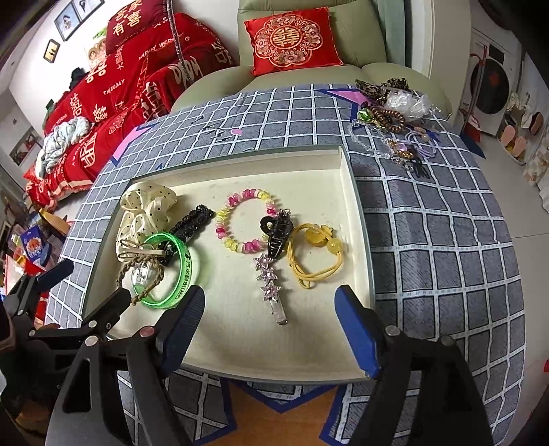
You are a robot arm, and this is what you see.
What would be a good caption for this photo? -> A tray of bracelets and hair accessories sits on a checked tablecloth in a home.
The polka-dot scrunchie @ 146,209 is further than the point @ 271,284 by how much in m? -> approx. 0.034 metres
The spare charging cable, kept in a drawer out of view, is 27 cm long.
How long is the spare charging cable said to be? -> The spare charging cable is said to be 27 cm long.
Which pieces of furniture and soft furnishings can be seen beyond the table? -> There is a pale green armchair, a red patterned cushion and a seat draped in red patterned fabric.
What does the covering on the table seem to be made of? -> Woven or printed fabric
